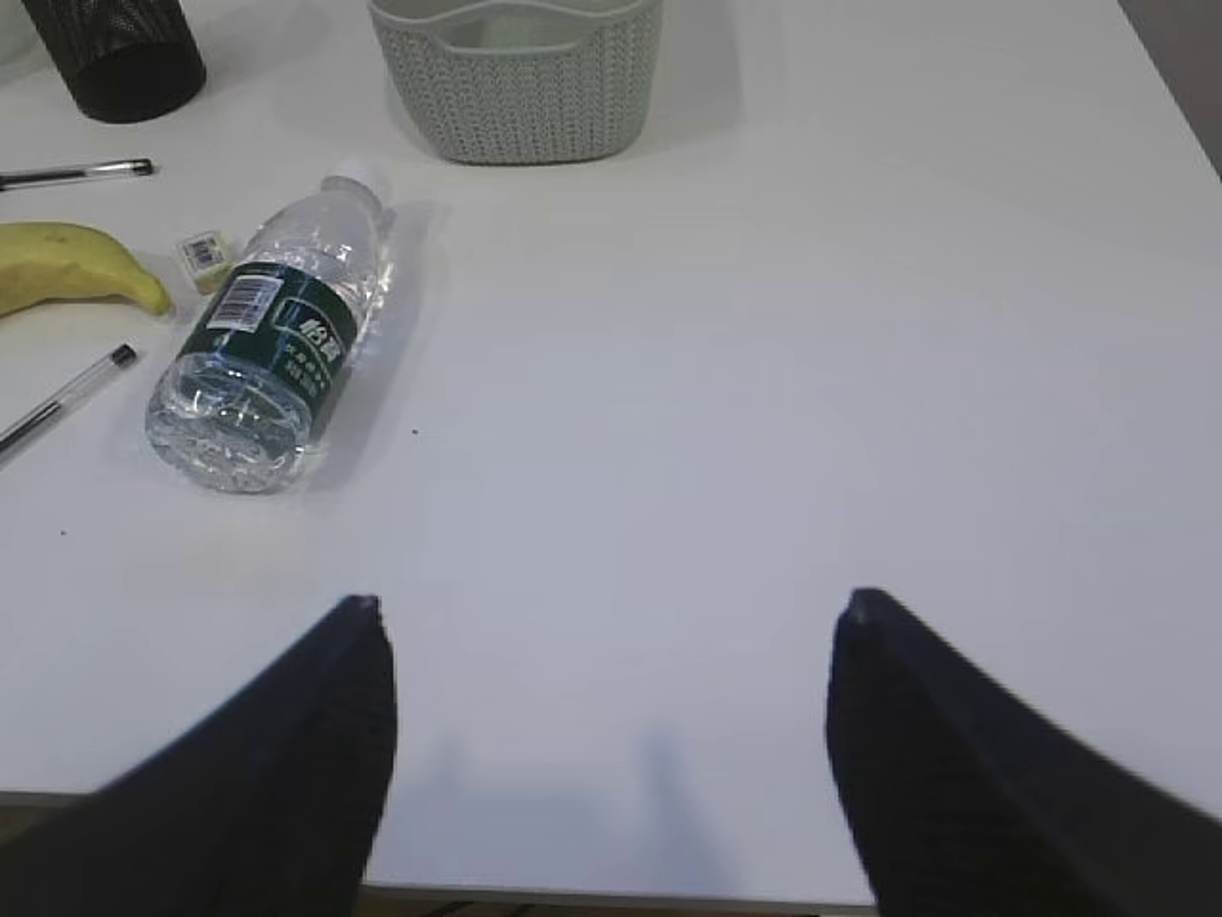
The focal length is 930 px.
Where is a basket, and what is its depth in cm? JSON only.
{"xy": [516, 86], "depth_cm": 47.9}
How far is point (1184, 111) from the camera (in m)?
0.599
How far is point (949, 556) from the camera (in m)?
0.367
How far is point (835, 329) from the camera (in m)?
0.444
